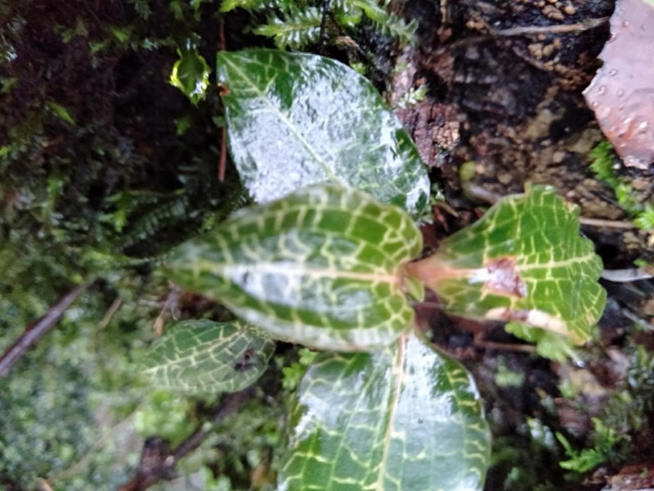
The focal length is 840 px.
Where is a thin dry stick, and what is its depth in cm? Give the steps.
Pixel: (223, 132)
Edges: (221, 17), (221, 181)
Size in the image = 181 - 17 = 164 px
True size ~ 3.7 cm
Distance = focal length * true size / size in the image = 840 * 3.7 / 164 = 19.0 cm
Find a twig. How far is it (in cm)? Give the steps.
Pixel: (551, 28)
Edges: (491, 33), (607, 21)
Size in the image = sqrt((607 - 491)**2 + (33 - 21)**2) = 117 px
True size ~ 2.1 cm
Distance = focal length * true size / size in the image = 840 * 2.1 / 117 = 15.1 cm
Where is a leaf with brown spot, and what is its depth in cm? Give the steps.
Pixel: (520, 268)
Edges: (407, 265), (597, 277)
Size in the image = sqrt((597 - 407)**2 + (277 - 265)**2) = 190 px
True size ~ 3.3 cm
Distance = focal length * true size / size in the image = 840 * 3.3 / 190 = 14.6 cm
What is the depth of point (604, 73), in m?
0.150
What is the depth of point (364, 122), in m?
0.155
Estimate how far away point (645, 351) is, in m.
0.183
